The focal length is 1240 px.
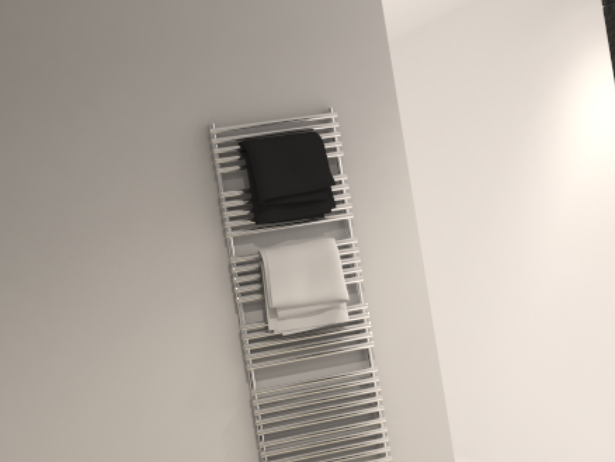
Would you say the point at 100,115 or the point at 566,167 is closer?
the point at 100,115

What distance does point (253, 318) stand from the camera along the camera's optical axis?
434cm

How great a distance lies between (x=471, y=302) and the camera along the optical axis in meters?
7.15

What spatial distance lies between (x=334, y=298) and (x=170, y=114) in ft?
2.80

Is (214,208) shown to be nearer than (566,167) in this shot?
Yes

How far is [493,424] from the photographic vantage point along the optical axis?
23.3 feet

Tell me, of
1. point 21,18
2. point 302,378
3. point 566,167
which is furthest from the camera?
point 566,167

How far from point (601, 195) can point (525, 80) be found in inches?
30.9

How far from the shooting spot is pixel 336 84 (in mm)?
4491

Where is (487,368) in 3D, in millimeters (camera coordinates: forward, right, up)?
(7079, 1004, -771)

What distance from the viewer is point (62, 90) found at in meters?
4.16

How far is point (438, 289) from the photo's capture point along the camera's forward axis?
24.7ft

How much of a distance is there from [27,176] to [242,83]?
0.83m

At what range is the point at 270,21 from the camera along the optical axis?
14.5ft

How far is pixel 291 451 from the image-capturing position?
4323mm

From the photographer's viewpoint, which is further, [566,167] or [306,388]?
[566,167]

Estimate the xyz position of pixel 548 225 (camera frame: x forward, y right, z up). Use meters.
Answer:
(6.25, 1.18, 0.03)

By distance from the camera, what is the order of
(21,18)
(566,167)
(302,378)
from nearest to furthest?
1. (21,18)
2. (302,378)
3. (566,167)

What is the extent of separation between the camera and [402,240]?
4.55 meters

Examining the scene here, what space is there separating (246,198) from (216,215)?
12cm

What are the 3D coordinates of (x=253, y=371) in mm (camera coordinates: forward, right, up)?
(4309, -189, -486)

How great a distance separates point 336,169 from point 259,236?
38 centimetres

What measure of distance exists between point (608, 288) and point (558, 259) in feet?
1.38
